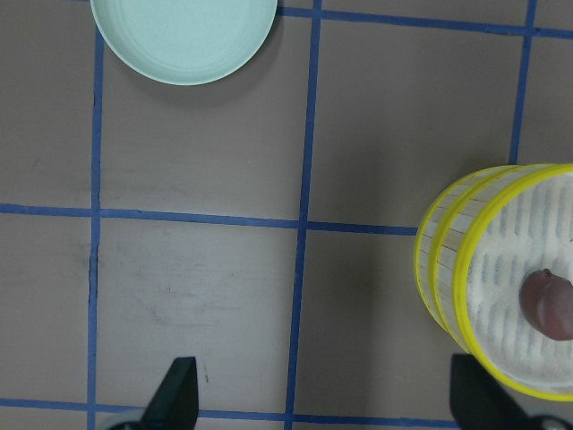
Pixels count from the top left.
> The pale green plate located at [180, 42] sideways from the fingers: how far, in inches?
Left by 5.3 in.
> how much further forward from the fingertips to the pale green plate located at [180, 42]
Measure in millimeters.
About 325 mm.
